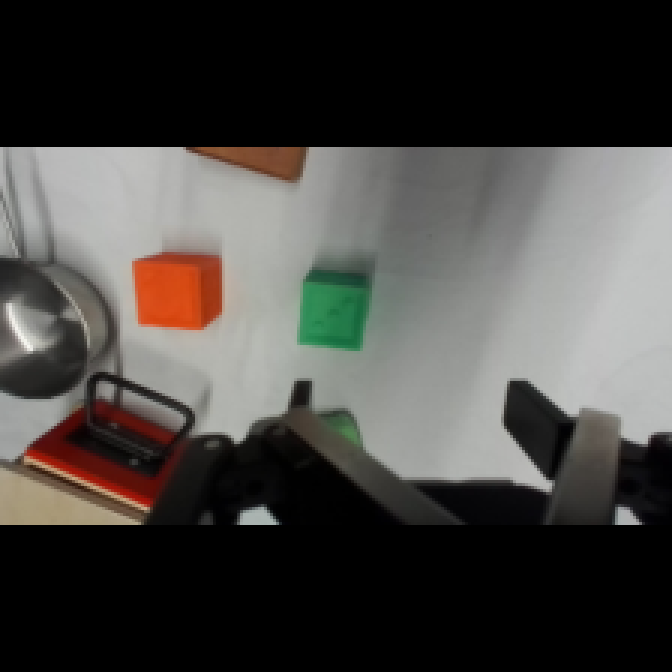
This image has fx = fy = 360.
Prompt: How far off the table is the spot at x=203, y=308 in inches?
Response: approximately 1.7in

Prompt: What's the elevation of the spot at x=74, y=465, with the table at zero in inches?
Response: approximately 3.4in

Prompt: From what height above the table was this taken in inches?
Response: approximately 13.3in

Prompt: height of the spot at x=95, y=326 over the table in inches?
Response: approximately 1.2in

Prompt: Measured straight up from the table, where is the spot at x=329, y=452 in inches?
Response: approximately 10.3in

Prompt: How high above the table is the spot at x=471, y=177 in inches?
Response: approximately 0.0in

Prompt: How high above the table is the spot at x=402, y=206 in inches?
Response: approximately 0.0in

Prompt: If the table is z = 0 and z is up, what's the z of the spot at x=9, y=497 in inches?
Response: approximately 3.9in

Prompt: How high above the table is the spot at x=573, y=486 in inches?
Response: approximately 10.7in

